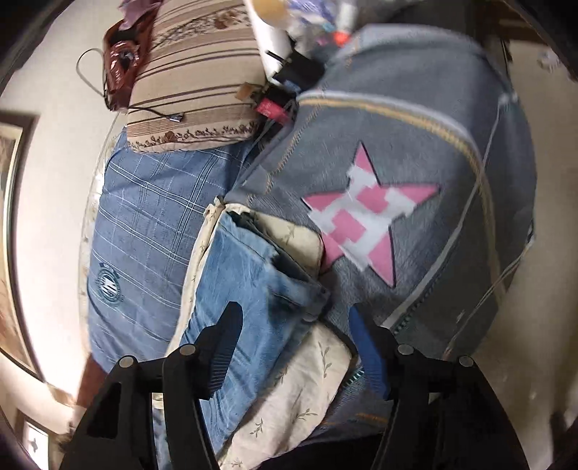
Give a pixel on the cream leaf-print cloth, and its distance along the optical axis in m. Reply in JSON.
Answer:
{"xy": [300, 391], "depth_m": 0.135}

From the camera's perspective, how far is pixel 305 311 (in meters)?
0.138

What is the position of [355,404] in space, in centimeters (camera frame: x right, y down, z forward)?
(4.3, 10.6, 11.8)

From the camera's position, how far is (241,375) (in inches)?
5.92

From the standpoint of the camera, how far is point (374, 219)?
0.135 meters

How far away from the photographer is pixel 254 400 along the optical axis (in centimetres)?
13.8

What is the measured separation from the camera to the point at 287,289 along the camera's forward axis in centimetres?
13.9

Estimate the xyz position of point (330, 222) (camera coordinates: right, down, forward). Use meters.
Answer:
(0.028, -0.017, 0.159)

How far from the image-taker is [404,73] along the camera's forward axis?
130 mm

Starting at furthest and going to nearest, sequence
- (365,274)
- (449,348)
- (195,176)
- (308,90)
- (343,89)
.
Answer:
(195,176) → (308,90) → (343,89) → (365,274) → (449,348)

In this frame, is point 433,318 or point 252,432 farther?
point 252,432

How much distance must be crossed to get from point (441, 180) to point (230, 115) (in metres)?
0.355

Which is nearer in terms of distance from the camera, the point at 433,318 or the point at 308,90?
the point at 433,318

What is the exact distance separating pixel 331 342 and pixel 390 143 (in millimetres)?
142

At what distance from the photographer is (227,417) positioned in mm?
145

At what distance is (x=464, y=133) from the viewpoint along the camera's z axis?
9.5 centimetres

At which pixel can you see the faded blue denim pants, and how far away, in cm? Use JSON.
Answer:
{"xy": [238, 289], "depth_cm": 17.5}

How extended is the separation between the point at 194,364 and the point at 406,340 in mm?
110

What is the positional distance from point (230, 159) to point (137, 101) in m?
0.277
